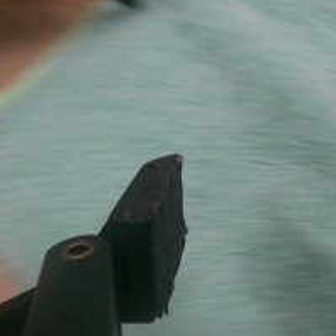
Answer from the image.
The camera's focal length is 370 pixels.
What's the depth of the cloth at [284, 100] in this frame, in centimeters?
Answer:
Estimated at 17.7 centimeters.
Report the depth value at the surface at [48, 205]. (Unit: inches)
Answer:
It's 6.8 inches away.
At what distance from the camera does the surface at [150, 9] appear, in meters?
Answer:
It's roughly 0.250 meters from the lens.
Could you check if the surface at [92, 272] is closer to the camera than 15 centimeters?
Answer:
Yep.
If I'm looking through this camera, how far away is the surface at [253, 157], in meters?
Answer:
Estimated at 0.162 meters.
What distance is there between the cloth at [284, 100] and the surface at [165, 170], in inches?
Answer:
My estimate is 4.3 inches.
